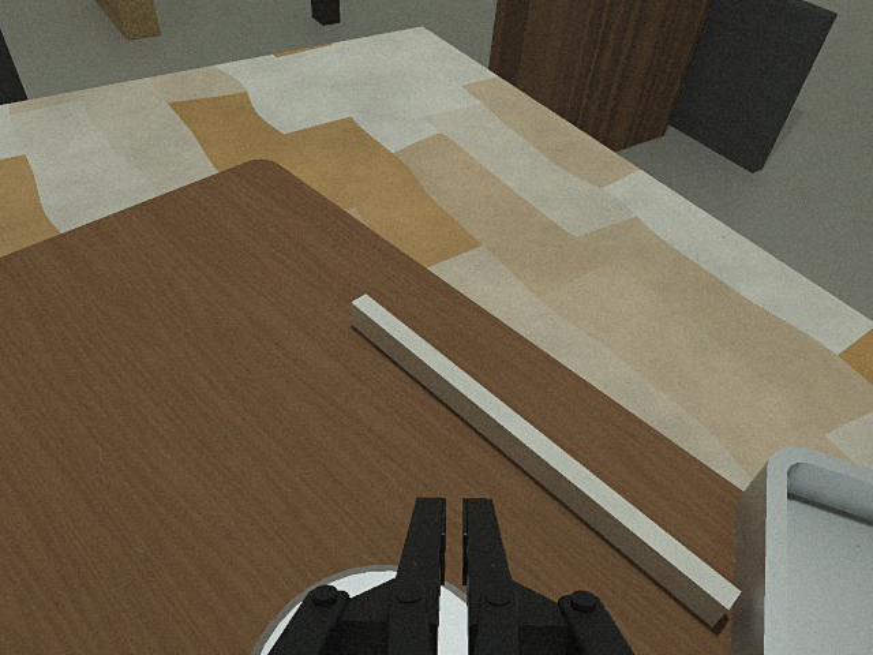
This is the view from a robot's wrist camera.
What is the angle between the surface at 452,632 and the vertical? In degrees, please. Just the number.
90
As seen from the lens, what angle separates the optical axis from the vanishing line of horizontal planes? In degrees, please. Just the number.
45
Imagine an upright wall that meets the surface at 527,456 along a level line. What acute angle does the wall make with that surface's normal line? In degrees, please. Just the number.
89
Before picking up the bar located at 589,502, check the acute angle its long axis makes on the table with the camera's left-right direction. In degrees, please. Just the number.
45
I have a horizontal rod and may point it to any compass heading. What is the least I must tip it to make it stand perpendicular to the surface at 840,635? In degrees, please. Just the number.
90
